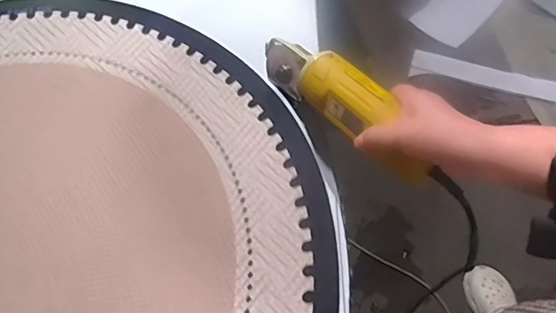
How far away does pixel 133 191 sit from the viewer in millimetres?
572

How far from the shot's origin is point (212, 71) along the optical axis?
62.0 cm

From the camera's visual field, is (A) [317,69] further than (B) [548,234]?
Yes

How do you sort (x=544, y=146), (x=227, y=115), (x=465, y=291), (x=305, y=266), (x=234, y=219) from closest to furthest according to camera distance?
(x=544, y=146)
(x=305, y=266)
(x=234, y=219)
(x=227, y=115)
(x=465, y=291)

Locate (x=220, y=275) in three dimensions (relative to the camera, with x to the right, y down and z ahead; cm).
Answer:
(-5.7, 11.8, 50.1)

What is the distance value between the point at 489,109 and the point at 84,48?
116.2 centimetres

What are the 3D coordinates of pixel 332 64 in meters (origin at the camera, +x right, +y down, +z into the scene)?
(0.057, -0.097, 0.518)

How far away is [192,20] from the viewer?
0.664 m

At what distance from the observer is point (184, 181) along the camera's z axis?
0.563m

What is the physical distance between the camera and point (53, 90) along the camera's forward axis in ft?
2.079

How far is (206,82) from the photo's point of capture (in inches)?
24.21

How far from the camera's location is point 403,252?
4.173 ft

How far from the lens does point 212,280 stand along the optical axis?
50.1 cm

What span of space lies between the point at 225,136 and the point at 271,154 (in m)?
0.064

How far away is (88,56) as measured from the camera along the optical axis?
645 mm

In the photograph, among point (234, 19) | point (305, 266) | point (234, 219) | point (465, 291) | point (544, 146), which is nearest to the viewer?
point (544, 146)

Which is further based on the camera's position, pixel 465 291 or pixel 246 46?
pixel 465 291

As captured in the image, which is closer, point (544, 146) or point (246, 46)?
point (544, 146)

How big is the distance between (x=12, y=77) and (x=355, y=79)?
1.451ft

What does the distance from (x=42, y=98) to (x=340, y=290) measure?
44.1cm

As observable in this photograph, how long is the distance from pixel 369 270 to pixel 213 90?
79.0cm

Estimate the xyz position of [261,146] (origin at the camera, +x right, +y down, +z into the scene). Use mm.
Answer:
(-19, -12, 557)

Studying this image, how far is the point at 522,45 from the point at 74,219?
1354 millimetres
